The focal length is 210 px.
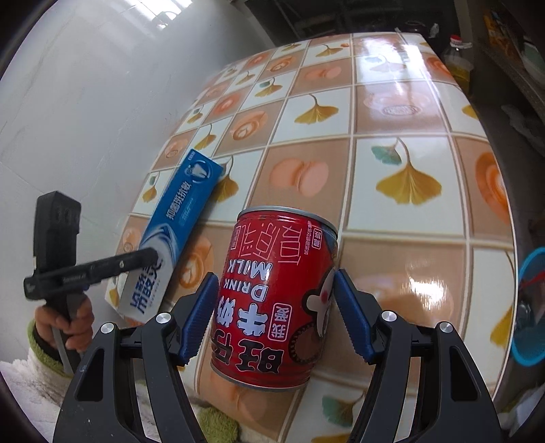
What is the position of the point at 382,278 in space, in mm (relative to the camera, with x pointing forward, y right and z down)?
(118, 67, 33)

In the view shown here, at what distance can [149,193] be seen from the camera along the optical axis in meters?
0.346

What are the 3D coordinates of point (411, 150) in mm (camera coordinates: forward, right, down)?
(139, 111, -63)

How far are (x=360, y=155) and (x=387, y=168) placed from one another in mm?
27

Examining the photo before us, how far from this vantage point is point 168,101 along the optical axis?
1.504 feet

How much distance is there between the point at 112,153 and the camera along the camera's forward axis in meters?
0.348

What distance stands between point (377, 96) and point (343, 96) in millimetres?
43

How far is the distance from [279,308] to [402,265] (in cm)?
8.5

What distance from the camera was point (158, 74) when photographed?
0.407 metres

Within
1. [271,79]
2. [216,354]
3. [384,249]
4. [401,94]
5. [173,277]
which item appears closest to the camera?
[216,354]

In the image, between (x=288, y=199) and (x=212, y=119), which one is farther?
(x=212, y=119)

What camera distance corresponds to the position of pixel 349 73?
216mm

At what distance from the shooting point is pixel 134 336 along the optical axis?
0.061 meters

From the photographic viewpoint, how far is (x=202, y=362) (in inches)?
6.01

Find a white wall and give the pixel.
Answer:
(85,102)

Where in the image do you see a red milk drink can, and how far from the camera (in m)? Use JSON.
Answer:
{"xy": [272, 300], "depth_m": 0.081}

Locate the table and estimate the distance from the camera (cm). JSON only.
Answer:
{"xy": [374, 112], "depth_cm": 17.2}

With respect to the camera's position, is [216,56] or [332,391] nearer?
[332,391]

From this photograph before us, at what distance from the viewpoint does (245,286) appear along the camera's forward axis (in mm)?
83

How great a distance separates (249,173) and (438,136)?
7.69 inches
